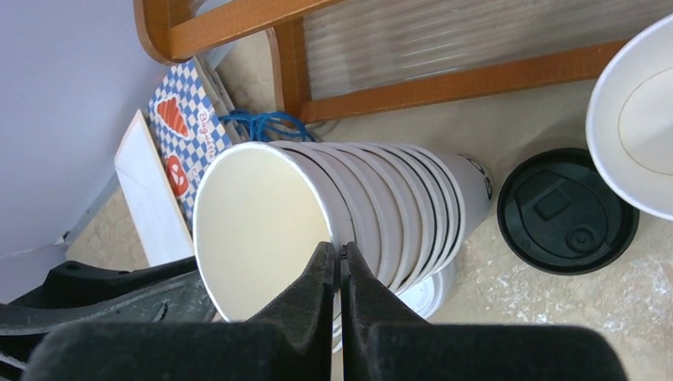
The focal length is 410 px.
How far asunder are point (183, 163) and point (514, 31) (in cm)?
37.5

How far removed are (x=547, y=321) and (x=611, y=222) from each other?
0.106 m

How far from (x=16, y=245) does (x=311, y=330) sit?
903 millimetres

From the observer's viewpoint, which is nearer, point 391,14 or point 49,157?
point 391,14

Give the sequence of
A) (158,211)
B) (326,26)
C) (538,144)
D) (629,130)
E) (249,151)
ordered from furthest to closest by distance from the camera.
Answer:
1. (158,211)
2. (326,26)
3. (538,144)
4. (629,130)
5. (249,151)

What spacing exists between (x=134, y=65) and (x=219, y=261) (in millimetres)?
381

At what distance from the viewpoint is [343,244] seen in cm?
14.0

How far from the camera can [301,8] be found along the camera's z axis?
0.225 meters

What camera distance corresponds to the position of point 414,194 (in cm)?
18.6

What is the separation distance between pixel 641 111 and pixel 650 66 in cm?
3.5

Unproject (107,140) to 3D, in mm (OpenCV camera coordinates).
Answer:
(-326, -71, 586)

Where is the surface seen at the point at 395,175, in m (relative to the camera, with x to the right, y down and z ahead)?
(0.026, -0.007, 0.184)

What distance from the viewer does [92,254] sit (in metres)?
0.731

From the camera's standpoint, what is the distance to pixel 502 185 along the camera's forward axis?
0.299 metres

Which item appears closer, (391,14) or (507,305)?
(507,305)

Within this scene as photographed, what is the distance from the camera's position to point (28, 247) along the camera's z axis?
0.789 metres

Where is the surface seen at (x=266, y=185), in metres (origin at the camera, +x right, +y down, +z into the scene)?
(-0.033, -0.002, 0.197)

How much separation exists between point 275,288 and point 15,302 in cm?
14.2

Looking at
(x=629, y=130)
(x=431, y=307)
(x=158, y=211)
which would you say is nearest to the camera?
(x=629, y=130)

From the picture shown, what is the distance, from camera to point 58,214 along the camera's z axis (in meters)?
0.720

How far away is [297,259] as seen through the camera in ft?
0.680

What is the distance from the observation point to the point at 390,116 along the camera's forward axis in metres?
0.376
